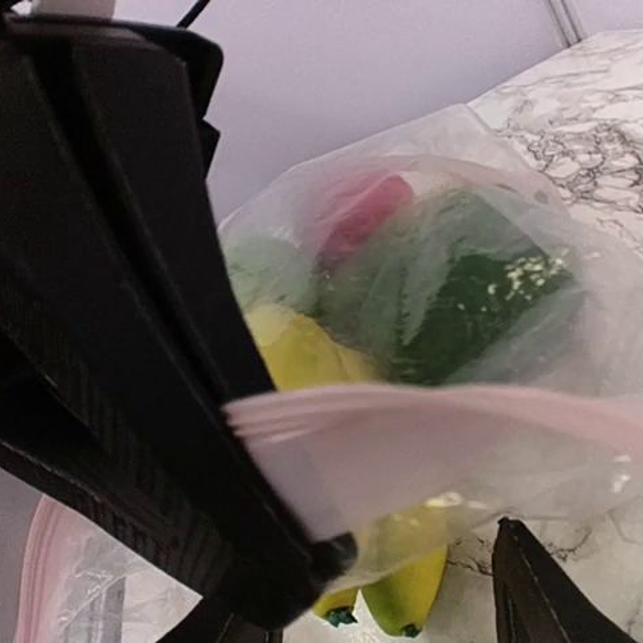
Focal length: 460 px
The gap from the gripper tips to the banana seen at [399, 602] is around 3.7 cm.
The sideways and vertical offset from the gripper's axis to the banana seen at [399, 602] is 0.5 cm right and 3.6 cm down.
